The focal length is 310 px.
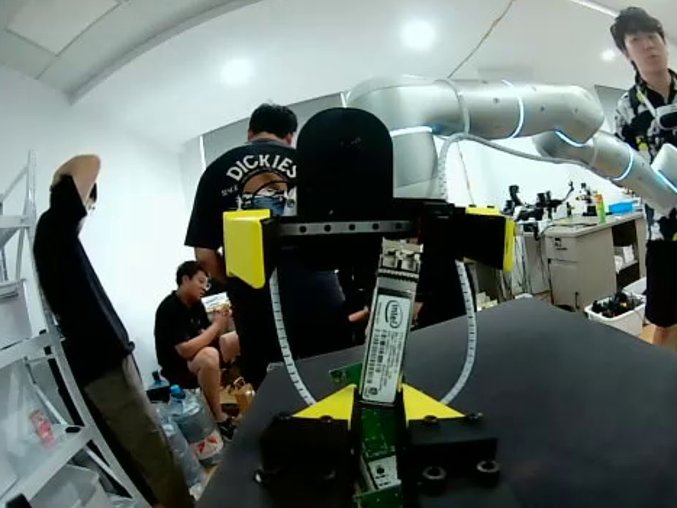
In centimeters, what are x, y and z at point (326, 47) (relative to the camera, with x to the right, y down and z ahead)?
(-15.5, -174.9, 215.9)

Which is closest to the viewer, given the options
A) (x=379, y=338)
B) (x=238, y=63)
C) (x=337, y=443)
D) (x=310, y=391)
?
(x=337, y=443)

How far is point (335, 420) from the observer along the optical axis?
0.081 meters

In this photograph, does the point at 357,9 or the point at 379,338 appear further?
the point at 357,9

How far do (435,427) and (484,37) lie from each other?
3106 mm

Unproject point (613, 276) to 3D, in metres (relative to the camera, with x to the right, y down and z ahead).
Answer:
(1.886, 0.124, 1.465)

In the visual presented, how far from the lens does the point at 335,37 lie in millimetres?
2030

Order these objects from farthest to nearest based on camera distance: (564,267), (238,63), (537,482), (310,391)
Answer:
(238,63)
(564,267)
(310,391)
(537,482)

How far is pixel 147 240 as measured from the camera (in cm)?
241.0

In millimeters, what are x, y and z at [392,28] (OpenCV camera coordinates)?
(366, -1862, 1978)

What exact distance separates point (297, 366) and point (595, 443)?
2.024ft

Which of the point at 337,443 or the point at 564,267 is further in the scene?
the point at 564,267

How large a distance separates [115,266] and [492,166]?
11.730 ft

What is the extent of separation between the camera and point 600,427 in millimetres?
195

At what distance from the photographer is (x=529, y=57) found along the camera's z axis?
91.12 inches

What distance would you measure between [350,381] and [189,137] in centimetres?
361.6

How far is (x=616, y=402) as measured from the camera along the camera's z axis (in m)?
0.213

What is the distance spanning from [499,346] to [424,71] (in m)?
3.094

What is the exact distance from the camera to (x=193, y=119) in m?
2.736

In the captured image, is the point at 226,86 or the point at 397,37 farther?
the point at 226,86

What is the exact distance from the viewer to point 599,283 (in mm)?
1478

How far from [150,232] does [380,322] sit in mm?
2972

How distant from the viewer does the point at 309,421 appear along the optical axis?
0.259 ft
